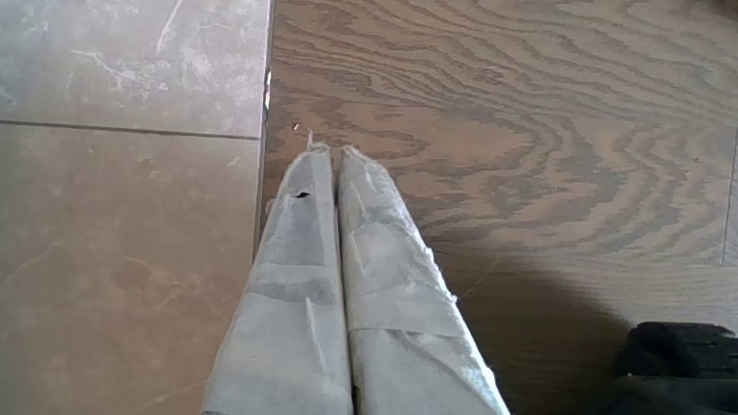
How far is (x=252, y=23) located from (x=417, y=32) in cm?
15.4

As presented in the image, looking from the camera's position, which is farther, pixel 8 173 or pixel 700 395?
pixel 8 173

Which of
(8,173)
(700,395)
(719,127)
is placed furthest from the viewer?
(719,127)

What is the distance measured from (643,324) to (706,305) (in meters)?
0.072

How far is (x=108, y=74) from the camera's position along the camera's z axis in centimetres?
54.6

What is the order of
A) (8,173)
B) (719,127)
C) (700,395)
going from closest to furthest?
(700,395) < (8,173) < (719,127)

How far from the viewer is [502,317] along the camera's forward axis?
616mm

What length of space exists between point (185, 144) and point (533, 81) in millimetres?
330

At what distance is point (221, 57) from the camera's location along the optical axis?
0.560m

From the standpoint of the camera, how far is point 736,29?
0.617m

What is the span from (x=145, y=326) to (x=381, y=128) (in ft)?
0.959

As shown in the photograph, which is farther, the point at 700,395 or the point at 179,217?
the point at 179,217

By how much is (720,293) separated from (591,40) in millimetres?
271

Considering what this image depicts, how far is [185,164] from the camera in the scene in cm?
56.1

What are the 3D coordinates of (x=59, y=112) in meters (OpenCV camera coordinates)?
(-0.290, -0.090, 0.542)

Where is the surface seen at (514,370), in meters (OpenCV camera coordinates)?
(0.139, 0.157, 0.623)

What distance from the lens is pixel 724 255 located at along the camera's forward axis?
2.084ft

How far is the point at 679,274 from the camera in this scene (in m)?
0.632

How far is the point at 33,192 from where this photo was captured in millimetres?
543

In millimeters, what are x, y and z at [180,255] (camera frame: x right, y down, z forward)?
(-178, 45, 565)

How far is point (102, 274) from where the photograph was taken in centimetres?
55.6

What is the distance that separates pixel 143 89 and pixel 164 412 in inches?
12.19
